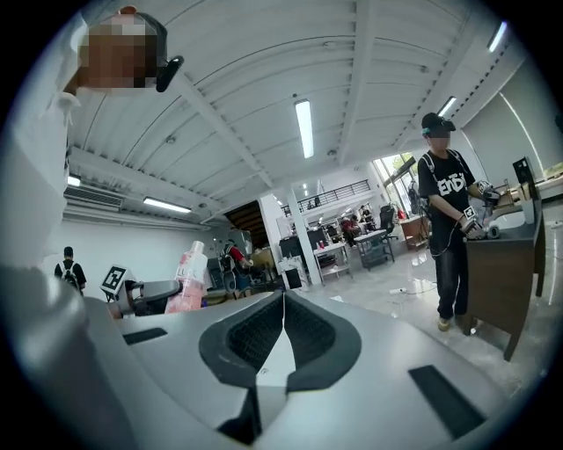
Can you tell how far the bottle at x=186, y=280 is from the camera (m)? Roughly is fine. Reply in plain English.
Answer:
From the lens, the bottle at x=186, y=280 is about 0.2 meters away.
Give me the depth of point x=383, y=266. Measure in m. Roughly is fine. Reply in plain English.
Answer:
From the lens, point x=383, y=266 is about 2.5 meters away.
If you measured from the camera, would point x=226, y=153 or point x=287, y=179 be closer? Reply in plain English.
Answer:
Of point x=226, y=153 and point x=287, y=179, the lower depth value goes to point x=226, y=153.
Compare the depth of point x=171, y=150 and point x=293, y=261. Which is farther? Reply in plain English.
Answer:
Of point x=171, y=150 and point x=293, y=261, the more remote from the camera is point x=293, y=261.
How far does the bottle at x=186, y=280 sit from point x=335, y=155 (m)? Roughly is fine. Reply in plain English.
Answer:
distance from point x=335, y=155 to the bottle at x=186, y=280 is roughly 3.7 meters
